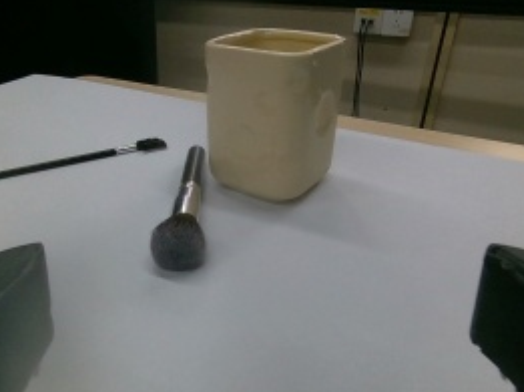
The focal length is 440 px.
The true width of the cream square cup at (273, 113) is ninety-four millimetres.
